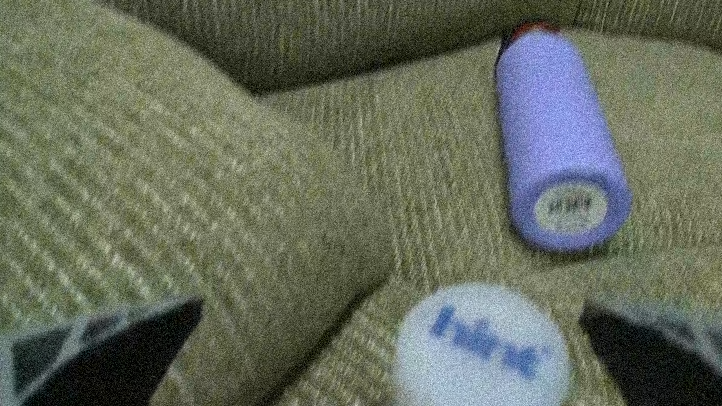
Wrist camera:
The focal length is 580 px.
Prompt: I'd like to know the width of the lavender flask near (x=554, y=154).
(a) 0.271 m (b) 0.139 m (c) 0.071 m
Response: (c) 0.071 m

